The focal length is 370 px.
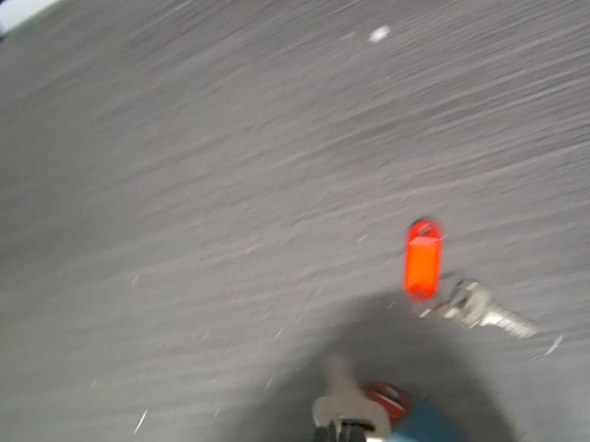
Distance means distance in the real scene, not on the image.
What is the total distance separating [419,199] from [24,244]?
0.381m

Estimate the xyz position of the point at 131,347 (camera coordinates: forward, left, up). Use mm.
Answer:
(355, 145, -108)

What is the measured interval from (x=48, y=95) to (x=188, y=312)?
22.3 cm

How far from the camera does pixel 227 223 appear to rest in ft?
0.982

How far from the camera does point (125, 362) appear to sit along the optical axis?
1.180ft

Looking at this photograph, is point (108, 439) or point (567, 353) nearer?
point (567, 353)

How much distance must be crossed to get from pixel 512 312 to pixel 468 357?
0.041m

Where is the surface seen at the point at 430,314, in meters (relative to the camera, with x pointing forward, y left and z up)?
(0.236, -0.093, -0.060)

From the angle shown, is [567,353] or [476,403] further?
[476,403]

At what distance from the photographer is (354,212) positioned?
0.832ft

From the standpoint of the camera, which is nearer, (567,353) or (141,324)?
(567,353)

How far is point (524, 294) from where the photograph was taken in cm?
20.9

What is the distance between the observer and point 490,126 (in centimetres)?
21.2

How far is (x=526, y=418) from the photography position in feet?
0.704

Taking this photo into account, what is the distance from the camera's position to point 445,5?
0.717 feet

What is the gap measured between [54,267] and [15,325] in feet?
0.285

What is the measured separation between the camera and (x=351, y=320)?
26.1cm

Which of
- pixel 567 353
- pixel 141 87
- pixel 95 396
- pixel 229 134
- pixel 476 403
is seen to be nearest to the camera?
pixel 567 353

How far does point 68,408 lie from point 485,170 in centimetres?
44.1

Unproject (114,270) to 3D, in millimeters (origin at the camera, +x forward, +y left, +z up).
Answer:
(354, 157, -43)

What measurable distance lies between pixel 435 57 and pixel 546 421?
9.05 inches

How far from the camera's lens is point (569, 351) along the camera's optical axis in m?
0.201

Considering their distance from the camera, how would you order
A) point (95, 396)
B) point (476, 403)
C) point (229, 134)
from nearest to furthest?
1. point (476, 403)
2. point (229, 134)
3. point (95, 396)
